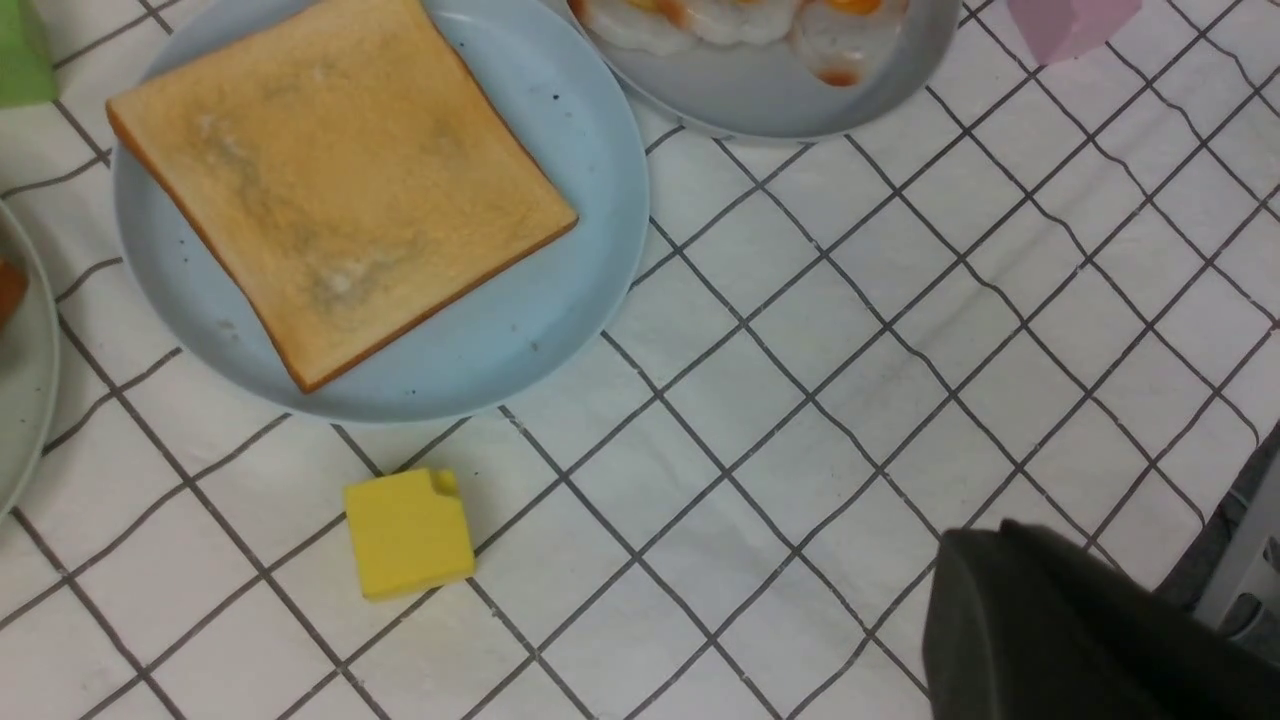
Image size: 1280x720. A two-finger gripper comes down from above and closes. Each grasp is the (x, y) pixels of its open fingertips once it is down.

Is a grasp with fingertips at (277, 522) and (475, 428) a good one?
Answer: No

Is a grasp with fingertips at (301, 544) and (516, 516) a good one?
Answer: Yes

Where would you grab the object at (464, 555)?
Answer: [[324, 555], [496, 513]]

